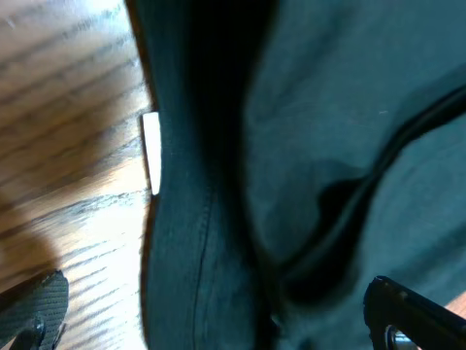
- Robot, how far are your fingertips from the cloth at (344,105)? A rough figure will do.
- About 3 in.
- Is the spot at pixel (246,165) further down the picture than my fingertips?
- No.
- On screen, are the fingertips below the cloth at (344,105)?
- Yes.
